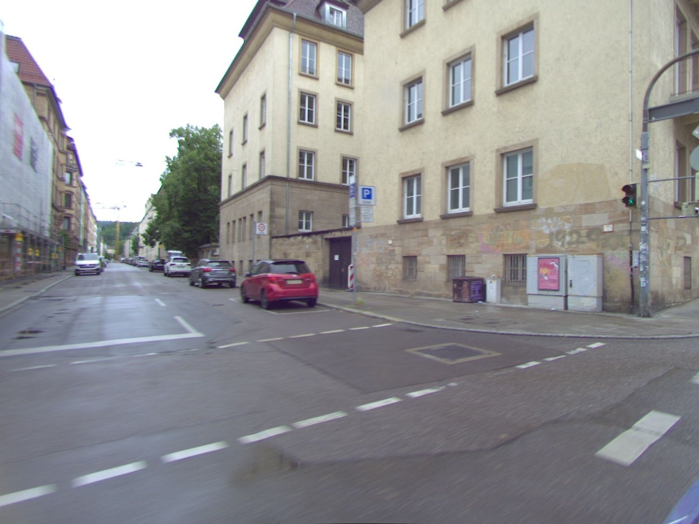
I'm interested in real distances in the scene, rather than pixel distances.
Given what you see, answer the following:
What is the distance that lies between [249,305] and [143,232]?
57975 millimetres

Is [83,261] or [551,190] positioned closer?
[551,190]

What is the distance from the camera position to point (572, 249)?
38.8 feet

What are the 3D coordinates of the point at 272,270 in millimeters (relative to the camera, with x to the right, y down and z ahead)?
(-2282, 244, 13040)

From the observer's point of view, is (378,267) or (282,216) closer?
(378,267)

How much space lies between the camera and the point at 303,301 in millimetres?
15011

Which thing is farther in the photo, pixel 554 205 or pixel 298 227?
pixel 298 227

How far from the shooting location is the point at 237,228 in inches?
1405

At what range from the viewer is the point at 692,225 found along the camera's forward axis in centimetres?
1257

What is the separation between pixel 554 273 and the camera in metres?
11.8

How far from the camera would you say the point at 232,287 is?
22.5m

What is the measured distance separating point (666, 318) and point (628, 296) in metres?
1.42

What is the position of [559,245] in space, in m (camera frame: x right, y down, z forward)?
(6.01, -0.46, 12.13)

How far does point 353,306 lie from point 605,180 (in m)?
7.57

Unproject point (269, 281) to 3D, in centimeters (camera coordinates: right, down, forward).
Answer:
(-236, 55, 1300)

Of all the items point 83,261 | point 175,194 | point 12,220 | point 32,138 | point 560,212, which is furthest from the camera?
point 175,194

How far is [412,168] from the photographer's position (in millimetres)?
17343

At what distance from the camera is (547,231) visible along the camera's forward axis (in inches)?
491

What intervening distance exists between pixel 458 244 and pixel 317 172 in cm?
1677

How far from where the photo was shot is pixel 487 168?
14297 mm

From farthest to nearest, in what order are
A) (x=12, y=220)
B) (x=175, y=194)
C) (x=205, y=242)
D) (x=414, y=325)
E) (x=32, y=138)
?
(x=205, y=242) > (x=175, y=194) > (x=32, y=138) > (x=12, y=220) > (x=414, y=325)

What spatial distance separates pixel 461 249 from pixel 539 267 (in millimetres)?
3340

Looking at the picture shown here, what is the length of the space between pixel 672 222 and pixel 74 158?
3230 inches
